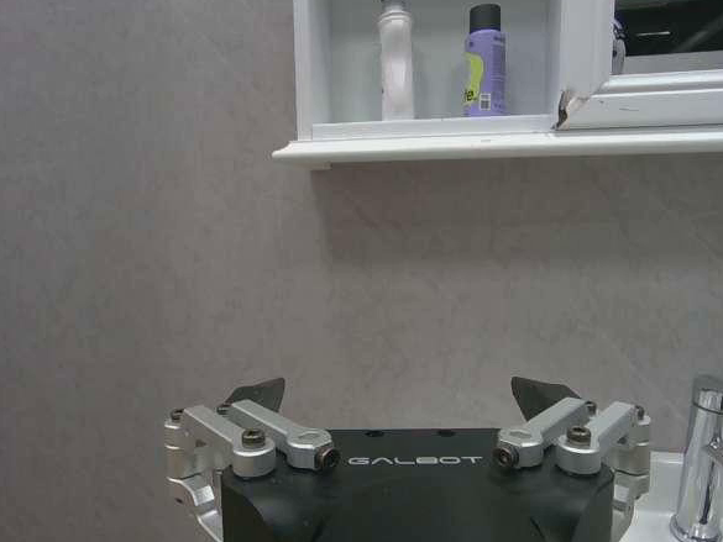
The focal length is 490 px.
Q: From where this photo was taken, how far away is the white bottle located at 397,53? Report lengths in cm. Reply in plain English.
A: From the lens, the white bottle located at 397,53 is about 52.8 cm away.
Q: How far back from the lens is the purple bottle located at 486,61? Report lengths in cm. Reply in plain English.
A: The distance between the lens and the purple bottle located at 486,61 is 50.1 cm.
Q: For this image, is pixel 187,9 less than 50 cm away from the camera? Yes or no?
A: No.
Q: depth from camera for pixel 450,5
Report lengths in cm. Reply in plain English.
A: From where the picture was taken, pixel 450,5 is about 58.1 cm away.
Q: What is the distance between the purple bottle located at 486,61 and the white bottle located at 397,53, measured point to point? Report lengths in cm. Reply in plain English.
A: In the real scene, the purple bottle located at 486,61 and the white bottle located at 397,53 are separated by 9.7 cm, point to point.
Q: Is pixel 634,17 more than 120 cm from where the picture was taken? Yes or no?
A: No.
Q: Is pixel 346,199 or is pixel 153,512 the farther one from the camera? Reply in plain English.
A: Between pixel 346,199 and pixel 153,512, the one lying at greater depth is pixel 153,512.
Q: What's the distance between pixel 187,9 and pixel 450,5? Report lengths in cm. Reply in plain English.
A: From pixel 187,9 to pixel 450,5 it is 34.2 cm.
